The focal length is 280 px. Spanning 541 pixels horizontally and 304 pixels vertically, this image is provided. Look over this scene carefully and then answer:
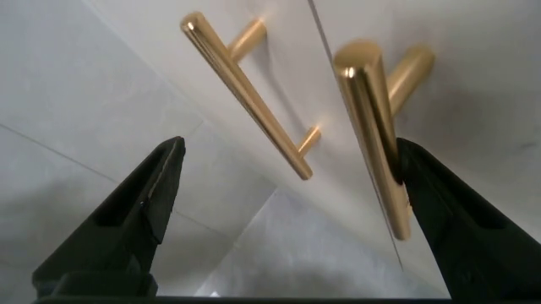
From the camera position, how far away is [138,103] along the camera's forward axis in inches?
19.68

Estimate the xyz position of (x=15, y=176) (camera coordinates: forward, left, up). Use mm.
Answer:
(427, 396, -41)

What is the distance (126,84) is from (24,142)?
17.3cm

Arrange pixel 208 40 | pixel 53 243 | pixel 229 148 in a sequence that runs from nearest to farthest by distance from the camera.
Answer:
pixel 208 40 → pixel 53 243 → pixel 229 148

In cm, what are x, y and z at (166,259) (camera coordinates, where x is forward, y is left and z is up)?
(68.8, 25.9, -27.6)

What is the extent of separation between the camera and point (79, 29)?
1.329 feet

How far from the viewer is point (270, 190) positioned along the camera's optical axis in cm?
84.4

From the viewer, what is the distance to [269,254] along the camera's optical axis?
0.784 meters

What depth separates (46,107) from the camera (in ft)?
1.368

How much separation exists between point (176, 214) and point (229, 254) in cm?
26.6

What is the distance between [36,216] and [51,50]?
28.0cm

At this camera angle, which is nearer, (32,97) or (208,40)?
(208,40)

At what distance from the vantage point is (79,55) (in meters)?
0.417

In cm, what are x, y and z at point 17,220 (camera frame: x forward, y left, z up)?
(45.2, 41.6, -11.8)

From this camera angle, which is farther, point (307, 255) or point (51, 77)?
point (307, 255)

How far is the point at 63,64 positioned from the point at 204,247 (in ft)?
1.790

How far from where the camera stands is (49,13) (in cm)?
37.8

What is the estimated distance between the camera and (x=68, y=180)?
0.476 metres

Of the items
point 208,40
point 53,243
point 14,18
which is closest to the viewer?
point 208,40

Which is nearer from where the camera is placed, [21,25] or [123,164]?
[21,25]

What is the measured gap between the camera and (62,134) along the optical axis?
1.457 feet

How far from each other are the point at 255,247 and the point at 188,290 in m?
0.226

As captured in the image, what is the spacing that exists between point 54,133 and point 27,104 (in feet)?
0.182
